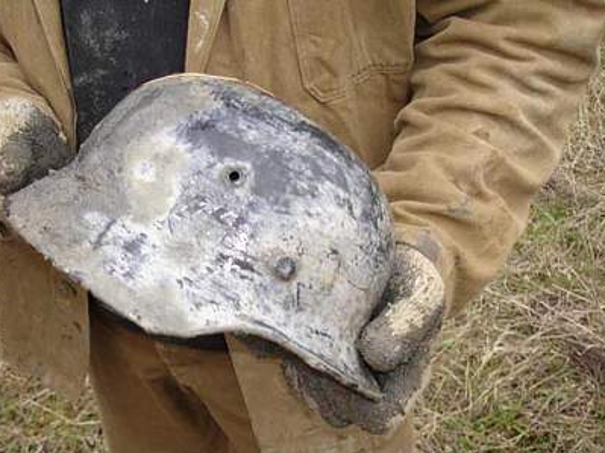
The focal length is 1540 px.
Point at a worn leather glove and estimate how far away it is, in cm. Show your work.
Pixel: (385, 352)
Edges: (337, 426), (437, 270)
Size in pixels = sqrt((437 - 337)^2 + (426 - 270)^2) = 185 px
Real size ≈ 13.7 cm
Depth = focal length * real size / size in pixels = 1540 * 13.7 / 185 = 114.0 cm
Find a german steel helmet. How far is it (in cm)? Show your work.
Pixel: (220, 223)
Edges: (56, 171), (387, 278)
Size in pixels = sqrt((387 - 56)^2 + (278 - 171)^2) = 348 px
Real size ≈ 26.1 cm
Depth = focal length * real size / size in pixels = 1540 * 26.1 / 348 = 115.5 cm
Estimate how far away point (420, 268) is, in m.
1.143
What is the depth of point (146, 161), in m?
1.183
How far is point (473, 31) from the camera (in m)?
1.218
